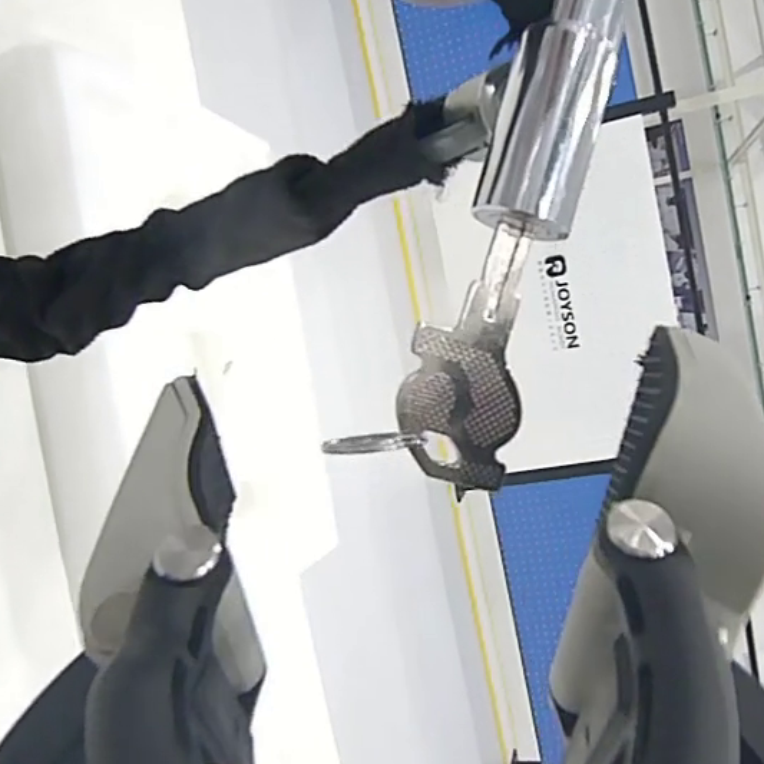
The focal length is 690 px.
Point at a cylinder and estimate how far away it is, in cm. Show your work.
Position in the image: (561, 75)
Opposite edges: (511, 71), (607, 99)
Size in pixels = √((607 - 511)² + (99 - 71)²) = 100 px
True size ≈ 1.9 cm
Distance = focal length × true size / size in pixels = 690 × 1.9 / 100 = 13.1 cm
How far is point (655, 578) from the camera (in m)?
0.08
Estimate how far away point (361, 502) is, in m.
2.13
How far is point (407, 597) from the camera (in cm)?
235.5
